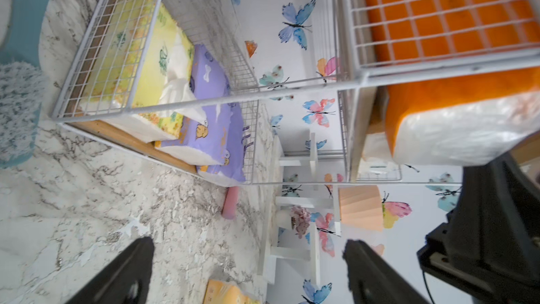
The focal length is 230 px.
**Question:** To aim at the teal brush at column 12, row 71, must I shift up or down in what my camera sees?
**Answer:** Up

**Question:** Along the approach direction, how far is the purple pack at column 212, row 124 past the fingertips?
**Answer:** 0.207 m

**Question:** Can you tell how far the teal brush at column 12, row 71 is from the camera?
**Answer:** 0.161 m

**Question:** On which side, left or right, of the fingers is the purple pack at column 212, row 124?
**Answer:** Left

**Question:** Side offset from my fingertips to the teal brush at column 12, row 71?
**Answer:** 0.166 m left

